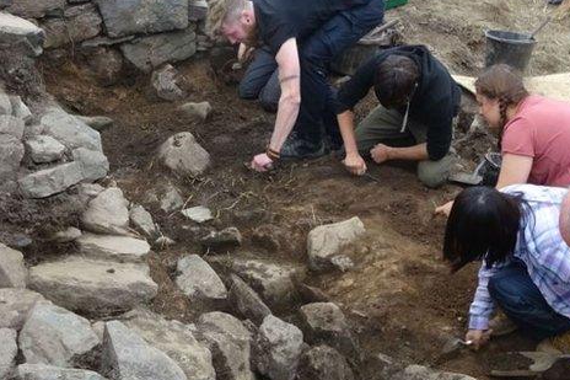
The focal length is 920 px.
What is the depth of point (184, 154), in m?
6.004
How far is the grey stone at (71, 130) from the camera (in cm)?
554.3
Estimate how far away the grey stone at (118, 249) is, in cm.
446.1
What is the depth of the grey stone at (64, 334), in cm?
330.7
